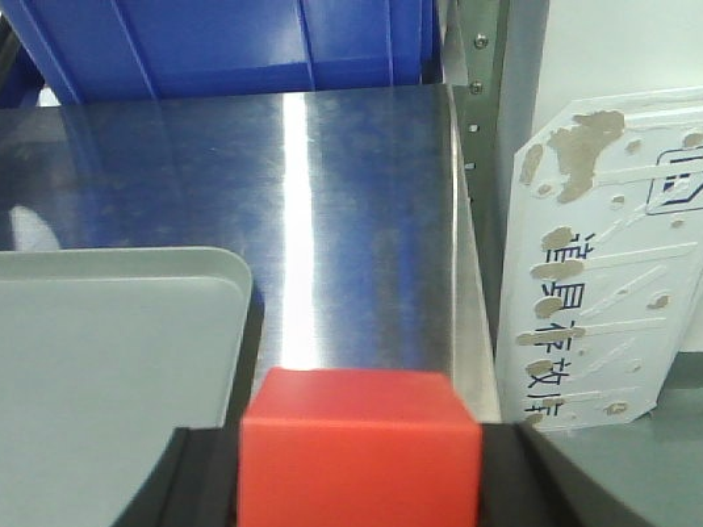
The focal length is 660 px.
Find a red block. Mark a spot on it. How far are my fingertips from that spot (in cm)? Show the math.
Where the fingertips would meet: at (352, 459), depth: about 12.0 cm
Red block: at (360, 459), depth: about 8.5 cm
Ahead = object depth - fingertip depth = 8.5 - 12.0 = -3.5 cm
Right of the fingertips: about 0.1 cm
Down from the fingertips: about -0.9 cm
Distance = sqrt(ahead^2 + right^2 + down^2) = sqrt((-3.5)^2 + 0.1^2 + (-0.9)^2) = 3.6 cm
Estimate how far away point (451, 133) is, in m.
0.47
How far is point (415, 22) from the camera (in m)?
0.50
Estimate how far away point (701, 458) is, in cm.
112.9
